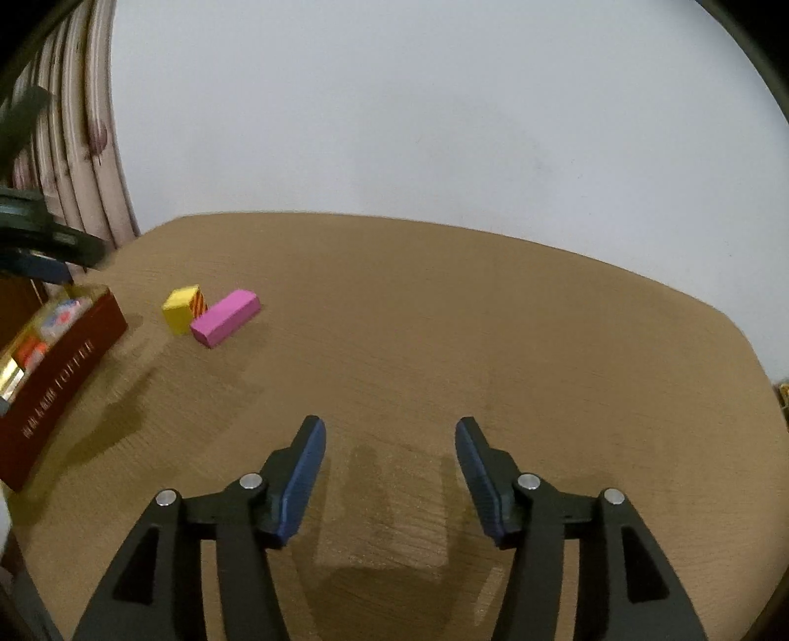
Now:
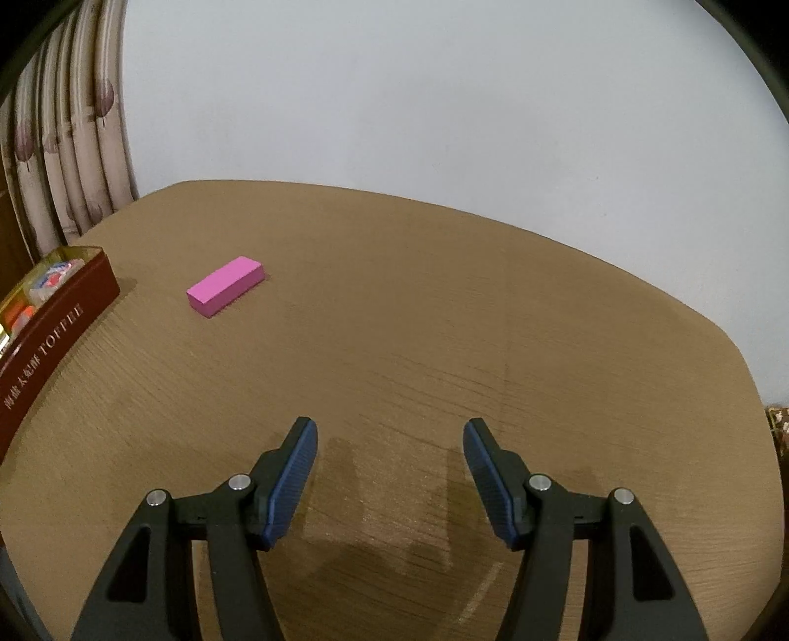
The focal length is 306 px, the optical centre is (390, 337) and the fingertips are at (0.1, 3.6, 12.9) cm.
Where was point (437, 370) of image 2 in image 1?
[430, 379]
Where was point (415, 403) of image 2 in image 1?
[409, 412]
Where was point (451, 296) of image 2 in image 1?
[441, 308]
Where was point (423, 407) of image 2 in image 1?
[417, 416]
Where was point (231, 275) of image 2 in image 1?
[230, 307]
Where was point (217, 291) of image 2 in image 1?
[218, 322]
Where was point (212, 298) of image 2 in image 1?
[214, 329]
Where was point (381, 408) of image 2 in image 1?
[375, 418]
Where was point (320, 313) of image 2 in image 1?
[314, 337]
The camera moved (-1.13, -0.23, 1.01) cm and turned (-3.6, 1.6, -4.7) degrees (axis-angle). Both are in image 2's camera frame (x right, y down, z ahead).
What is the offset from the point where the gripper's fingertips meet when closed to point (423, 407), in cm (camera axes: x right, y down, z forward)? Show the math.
In image 1: (417, 416)
Lens distortion: small
With the camera's turn undone = (417, 416) rotated by (3.6, -1.6, 4.7) degrees = (402, 397)
Disparity in x = 402 - 423 = -21 px
Pixels from centre = 402 - 390 = 12 px
Depth = (focal length × move right - pixels from centre × move ahead) / disparity = (306 × (-1.13) - 12 × 1.01) / (-21) = (-345.78 - 12.12) / (-21) = -357.9 / (-21) = 17.0 cm
Right of the camera = (x - centre x) × depth / focal length = (423 - 390) × 17.0 / 306 = 1.8 cm
Down from the camera = (y - centre y) × depth / focal length = (407 - 337) × 17.0 / 306 = 3.9 cm
From the fingertips = (right, down, depth) - fingertips = (1.8, 3.9, 17.0) - (0.1, 3.6, 12.9) = (1.7, 0.3, 4.1) cm
Between the fingers? no
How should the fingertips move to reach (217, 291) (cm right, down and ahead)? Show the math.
In image 1: (218, 322)
Lens distortion: too large to triangulate
Depth ≈ 19.7 cm
Right of the camera ≈ -12.7 cm
Down from the camera ≈ -3.4 cm
From the fingertips = (right, down, depth) - fingertips = (-12.7, -3.4, 19.7) - (0.1, 3.6, 12.9) = (-12.8, -7.0, 6.8) cm
Between the fingers? no
